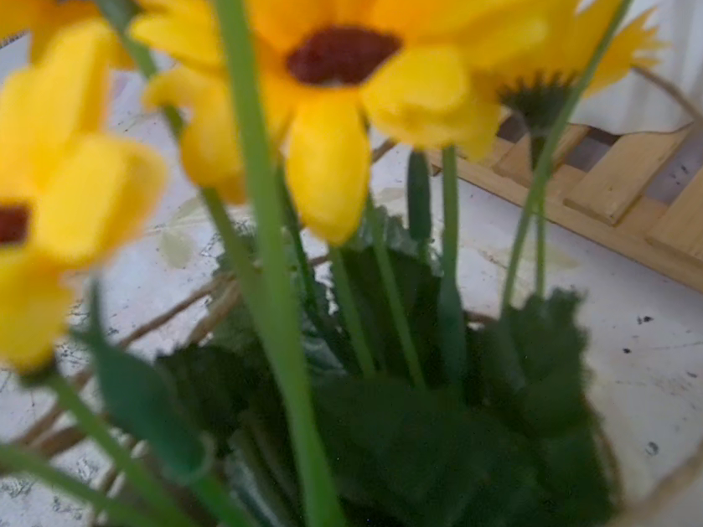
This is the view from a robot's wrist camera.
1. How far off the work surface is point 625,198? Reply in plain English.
Point 625,198 is 2.0 centimeters above the work surface.
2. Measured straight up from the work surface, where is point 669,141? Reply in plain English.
Relative to the work surface, the height of point 669,141 is 2.1 centimeters.
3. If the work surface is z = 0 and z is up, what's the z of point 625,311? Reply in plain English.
Point 625,311 is 0.0 centimeters above the work surface.
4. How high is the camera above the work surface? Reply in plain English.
The lens's height over the work surface is 17.2 centimeters.
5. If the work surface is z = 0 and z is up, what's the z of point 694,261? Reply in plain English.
Measured up from the work surface, point 694,261 is at 1.9 centimeters.
